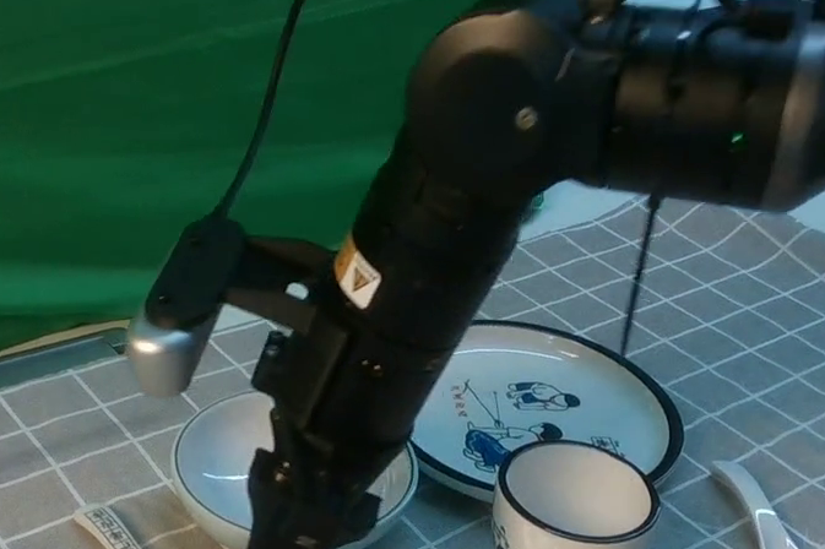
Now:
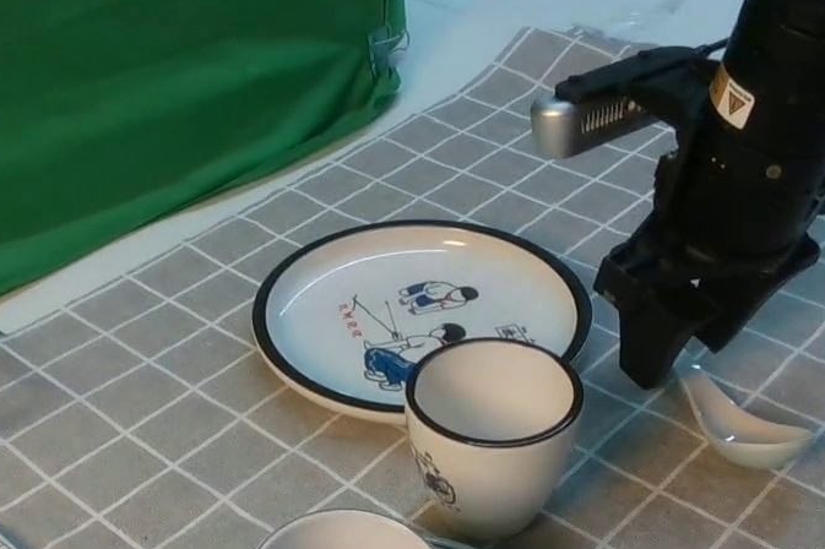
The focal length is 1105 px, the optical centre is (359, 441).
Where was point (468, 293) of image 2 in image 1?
[571, 400]
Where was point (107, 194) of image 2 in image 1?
hidden
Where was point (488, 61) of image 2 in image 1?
[627, 199]
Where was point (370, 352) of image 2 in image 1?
[472, 433]
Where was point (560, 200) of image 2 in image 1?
[672, 336]
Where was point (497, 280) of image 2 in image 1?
[600, 394]
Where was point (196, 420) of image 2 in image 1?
hidden
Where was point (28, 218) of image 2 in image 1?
hidden
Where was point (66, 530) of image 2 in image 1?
[174, 527]
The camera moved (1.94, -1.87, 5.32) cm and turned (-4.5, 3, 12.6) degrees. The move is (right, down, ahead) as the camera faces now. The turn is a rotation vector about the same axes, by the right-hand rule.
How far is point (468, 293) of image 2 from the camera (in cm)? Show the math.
Match in image 1: (571, 400)
Lens distortion: small
With the camera's turn undone = (571, 400) rotated by (4.5, -3, -12.6) degrees = (490, 275)
Disparity in x = 490 - 468 = 22 px
Pixels from centre = 490 - 359 = 131 px
Depth = (focal length * move right - pixels from centre * move ahead) / disparity = (1105 * 1.94 - 131 * 5.32) / 22 = (2143.7 - 696.92) / 22 = 1446.78 / 22 = 65.8 cm
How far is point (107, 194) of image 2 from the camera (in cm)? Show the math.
Match in image 1: hidden, so can't triangulate
Depth: about 71.7 cm
